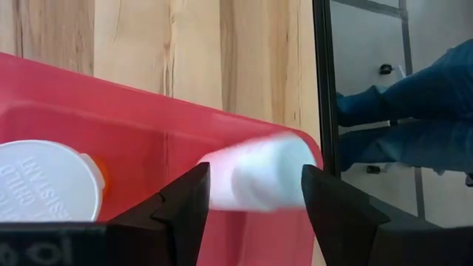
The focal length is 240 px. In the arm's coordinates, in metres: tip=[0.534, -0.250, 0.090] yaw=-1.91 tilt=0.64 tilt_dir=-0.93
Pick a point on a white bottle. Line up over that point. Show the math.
White bottle: pixel (258, 176)
Going straight down, the gripper lands at: (254, 177)
Error right in the image ≈ 0.002 m
Error up in the image ≈ 0.001 m
Image right, in the arm's axes = (cos(yaw), sin(yaw)) = (cos(-1.91), sin(-1.91)) = (-0.333, -0.943)
Image up, in the arm's axes = (-sin(yaw), cos(yaw)) = (0.943, -0.333)
Move = error right × image right + error up × image up = 0.002 × (-0.333, -0.943) + 0.001 × (0.943, -0.333) = (0.000, -0.002) m
New position = tip + move = (0.534, -0.250) + (0.000, -0.002) = (0.534, -0.252) m
Length of the move = √(0.000² + (-0.002)²) = 0.002 m
Lined up before moving (within 0.02 m)? 0.002 < 0.02, so yes
